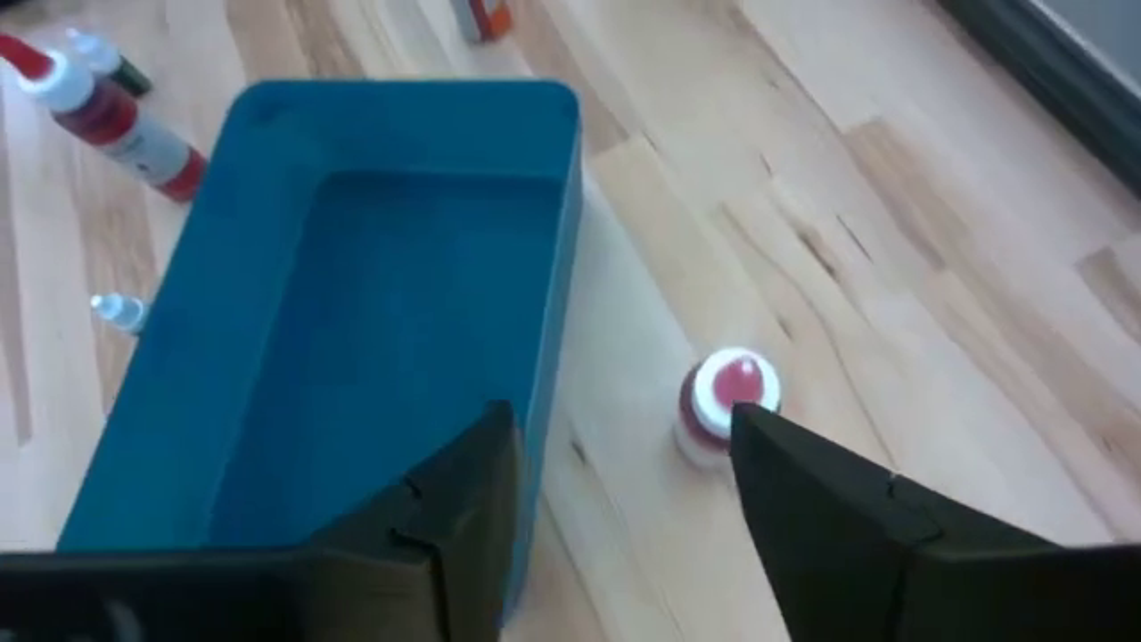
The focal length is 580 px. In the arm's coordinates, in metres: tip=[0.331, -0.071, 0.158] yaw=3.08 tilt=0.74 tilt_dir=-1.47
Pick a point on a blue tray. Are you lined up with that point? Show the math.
Blue tray: pixel (339, 339)
Spot straight below the gripper: (647, 498)
Gap right in the picture ~ -0.167 m
Gap up in the picture ~ 0.085 m
Picture right, in the arm's axes = (cos(yaw), sin(yaw)) = (cos(3.08), sin(3.08)) = (-0.998, 0.062)
Picture up, in the arm's axes = (-sin(yaw), cos(yaw)) = (-0.062, -0.998)
Move = gap right * picture right + gap up * picture up = -0.167 * (-0.998, 0.062) + 0.085 * (-0.062, -0.998) = (0.161, -0.095) m
Target = tip + move = (0.331, -0.071) + (0.161, -0.095) = (0.492, -0.166) m
Length of the move = sqrt(0.161**2 + (-0.095)**2) = 0.187 m
Lined up (within 0.02 m)? 0.187 >= 0.02, so no
